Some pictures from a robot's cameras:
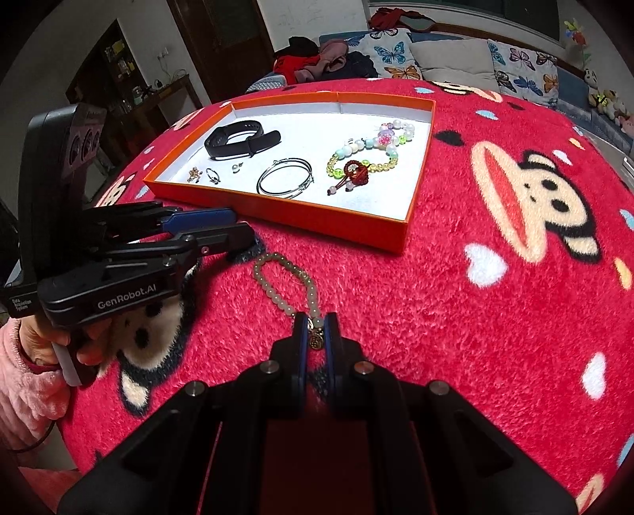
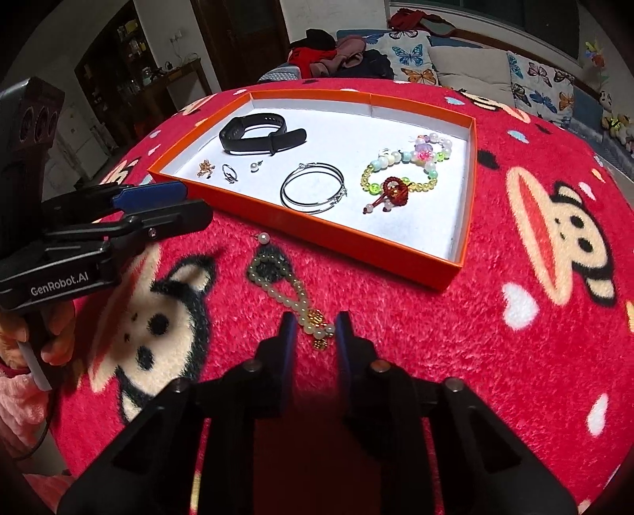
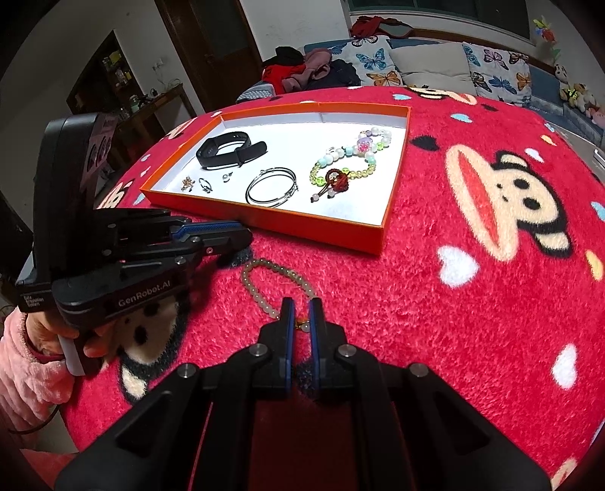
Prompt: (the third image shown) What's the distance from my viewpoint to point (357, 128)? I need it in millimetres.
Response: 248 mm

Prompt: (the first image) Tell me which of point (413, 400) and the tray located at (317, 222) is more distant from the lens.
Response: the tray located at (317, 222)

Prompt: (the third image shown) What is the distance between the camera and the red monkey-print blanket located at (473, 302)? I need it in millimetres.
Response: 111 mm

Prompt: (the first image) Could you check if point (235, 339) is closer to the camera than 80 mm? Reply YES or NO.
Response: NO

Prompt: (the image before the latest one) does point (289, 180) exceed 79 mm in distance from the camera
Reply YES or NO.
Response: YES

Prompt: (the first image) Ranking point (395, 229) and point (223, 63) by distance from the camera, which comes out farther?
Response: point (223, 63)

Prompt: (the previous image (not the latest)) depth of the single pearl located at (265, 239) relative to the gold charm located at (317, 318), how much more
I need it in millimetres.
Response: 31 mm

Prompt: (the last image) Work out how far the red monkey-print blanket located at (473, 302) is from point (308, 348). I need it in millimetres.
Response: 105 mm

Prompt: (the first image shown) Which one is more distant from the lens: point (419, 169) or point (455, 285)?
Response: point (419, 169)

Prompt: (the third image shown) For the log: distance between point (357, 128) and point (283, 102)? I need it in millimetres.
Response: 220 mm

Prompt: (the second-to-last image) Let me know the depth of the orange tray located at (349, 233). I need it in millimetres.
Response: 122 mm

